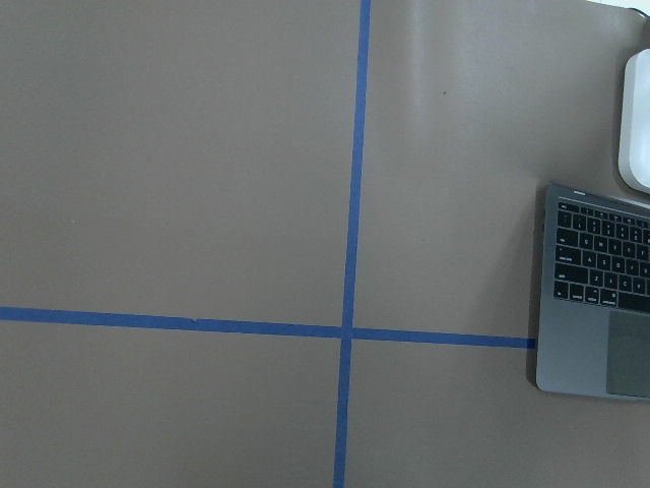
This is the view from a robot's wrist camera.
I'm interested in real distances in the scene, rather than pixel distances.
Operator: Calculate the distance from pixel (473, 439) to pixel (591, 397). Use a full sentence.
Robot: Going straight from pixel (473, 439) to pixel (591, 397) covers 0.142 m.
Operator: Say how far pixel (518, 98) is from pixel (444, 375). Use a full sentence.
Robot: A string stretched from pixel (518, 98) to pixel (444, 375) would measure 0.305 m.
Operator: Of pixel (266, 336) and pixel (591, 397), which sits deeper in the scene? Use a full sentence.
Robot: Of pixel (266, 336) and pixel (591, 397), the one with the larger depth is pixel (591, 397).
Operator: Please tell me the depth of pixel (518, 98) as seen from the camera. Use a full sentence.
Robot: In camera coordinates, pixel (518, 98) has a depth of 0.509 m.
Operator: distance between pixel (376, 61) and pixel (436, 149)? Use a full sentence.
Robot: The Euclidean distance from pixel (376, 61) to pixel (436, 149) measures 0.106 m.
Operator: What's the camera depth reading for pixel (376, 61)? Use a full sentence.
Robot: The distance from the camera to pixel (376, 61) is 0.470 m.
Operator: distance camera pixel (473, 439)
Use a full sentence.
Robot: Seen from the camera, pixel (473, 439) lies at a depth of 0.445 m.
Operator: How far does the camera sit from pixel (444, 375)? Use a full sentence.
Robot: In camera coordinates, pixel (444, 375) has a depth of 0.446 m.
